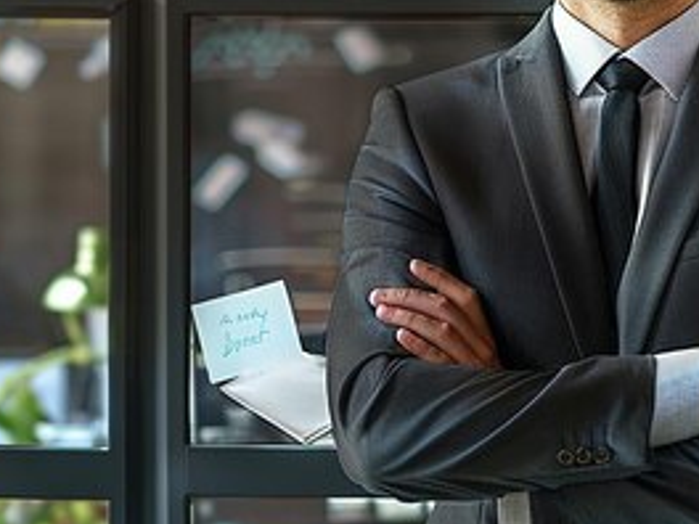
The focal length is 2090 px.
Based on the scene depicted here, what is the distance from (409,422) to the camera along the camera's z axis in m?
1.95

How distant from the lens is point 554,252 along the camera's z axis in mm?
2012

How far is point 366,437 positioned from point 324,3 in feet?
2.50

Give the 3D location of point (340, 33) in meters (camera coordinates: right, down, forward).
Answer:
(-0.03, -0.69, 6.31)

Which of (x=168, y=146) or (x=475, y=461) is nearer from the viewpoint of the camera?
(x=475, y=461)

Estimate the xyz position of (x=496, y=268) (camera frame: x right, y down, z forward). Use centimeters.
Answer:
(14, 1, 203)

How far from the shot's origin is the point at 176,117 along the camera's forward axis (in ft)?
8.45

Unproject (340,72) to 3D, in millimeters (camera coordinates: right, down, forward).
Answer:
(-28, -572, 6304)

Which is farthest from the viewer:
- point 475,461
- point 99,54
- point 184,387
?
point 99,54

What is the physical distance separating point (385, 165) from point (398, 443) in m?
0.30

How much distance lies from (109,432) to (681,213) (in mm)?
903

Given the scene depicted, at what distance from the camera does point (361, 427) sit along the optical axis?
1985mm

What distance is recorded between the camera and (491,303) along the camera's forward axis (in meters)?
2.03

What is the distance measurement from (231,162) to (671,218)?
3.86 metres

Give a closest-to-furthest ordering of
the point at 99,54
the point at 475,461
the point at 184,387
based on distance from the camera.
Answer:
the point at 475,461 < the point at 184,387 < the point at 99,54

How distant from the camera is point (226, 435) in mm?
2774

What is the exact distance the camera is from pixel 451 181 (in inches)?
81.1

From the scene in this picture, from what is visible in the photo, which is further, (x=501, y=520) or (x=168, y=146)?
(x=168, y=146)

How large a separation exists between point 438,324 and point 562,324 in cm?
12

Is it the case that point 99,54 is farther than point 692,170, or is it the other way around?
point 99,54

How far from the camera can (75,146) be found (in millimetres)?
6280

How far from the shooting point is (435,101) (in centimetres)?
212

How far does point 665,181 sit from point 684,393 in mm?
210
